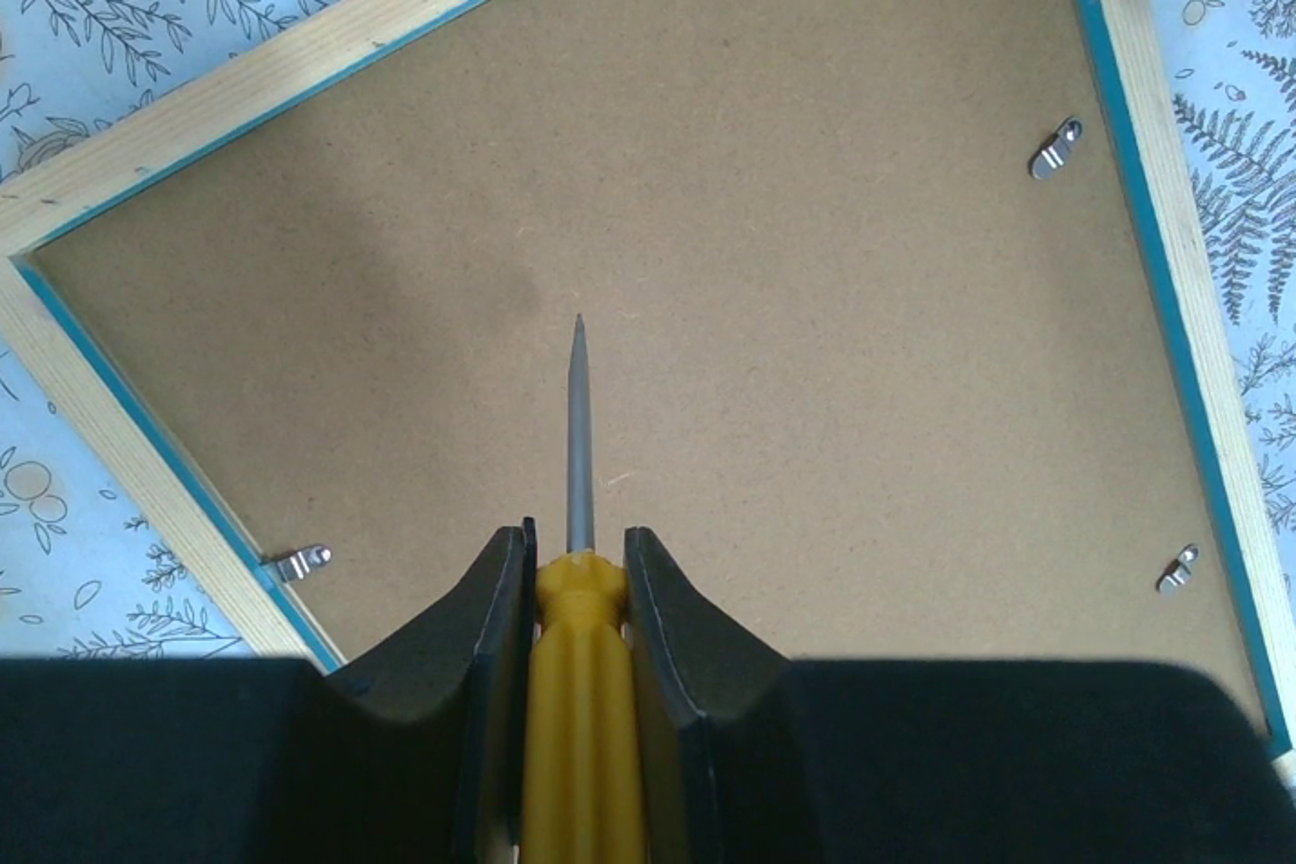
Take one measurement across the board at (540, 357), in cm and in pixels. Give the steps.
Physical size ~ 35.4 cm
Edge pixels: (109, 357), (1166, 357)
Size in pixels = 1166 - 109 = 1057 px
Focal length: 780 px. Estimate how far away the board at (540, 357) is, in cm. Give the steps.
Depth = focal length * physical size / size in pixels = 780 * 35.4 / 1057 = 26.1 cm
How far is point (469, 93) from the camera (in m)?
0.225
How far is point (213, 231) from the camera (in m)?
0.220
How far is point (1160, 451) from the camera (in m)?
0.294
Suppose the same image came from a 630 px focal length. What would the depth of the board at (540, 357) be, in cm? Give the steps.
Depth = focal length * physical size / size in pixels = 630 * 35.4 / 1057 = 21.1 cm
